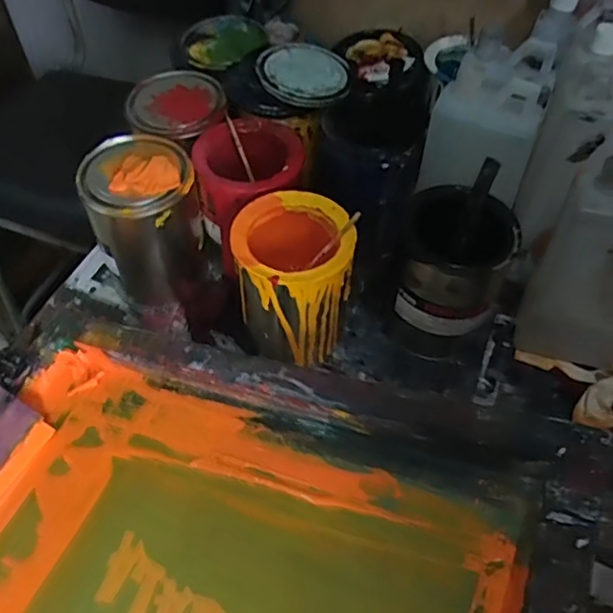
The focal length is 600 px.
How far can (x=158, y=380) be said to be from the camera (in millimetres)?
537

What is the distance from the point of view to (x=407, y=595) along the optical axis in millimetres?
358

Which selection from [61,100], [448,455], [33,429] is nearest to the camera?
[448,455]

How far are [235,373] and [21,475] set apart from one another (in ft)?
0.67

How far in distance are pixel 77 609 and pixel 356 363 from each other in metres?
0.32

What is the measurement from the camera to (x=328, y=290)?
0.52 metres

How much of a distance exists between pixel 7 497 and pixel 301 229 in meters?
0.35

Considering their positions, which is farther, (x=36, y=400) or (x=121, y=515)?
(x=36, y=400)

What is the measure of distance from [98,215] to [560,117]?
0.43 metres

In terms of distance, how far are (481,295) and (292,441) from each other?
211mm

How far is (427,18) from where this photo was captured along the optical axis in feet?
2.36

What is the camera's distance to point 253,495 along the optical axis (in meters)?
0.43

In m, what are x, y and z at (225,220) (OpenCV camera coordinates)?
(-0.081, -0.086, 0.595)

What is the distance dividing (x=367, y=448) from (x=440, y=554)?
9.0 centimetres

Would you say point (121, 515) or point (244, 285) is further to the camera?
point (244, 285)

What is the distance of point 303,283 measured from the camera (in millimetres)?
496

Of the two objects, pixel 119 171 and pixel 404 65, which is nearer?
pixel 119 171

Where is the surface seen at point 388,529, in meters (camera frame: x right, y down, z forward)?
(0.054, 0.146, 0.389)

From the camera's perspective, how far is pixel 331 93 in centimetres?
61.0

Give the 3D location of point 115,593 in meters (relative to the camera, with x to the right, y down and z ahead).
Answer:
(-0.132, 0.198, 0.412)

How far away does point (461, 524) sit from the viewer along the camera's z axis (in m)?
0.38

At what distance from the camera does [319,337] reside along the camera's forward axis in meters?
0.58

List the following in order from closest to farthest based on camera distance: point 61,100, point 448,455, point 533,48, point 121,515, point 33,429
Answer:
1. point 448,455
2. point 121,515
3. point 33,429
4. point 533,48
5. point 61,100
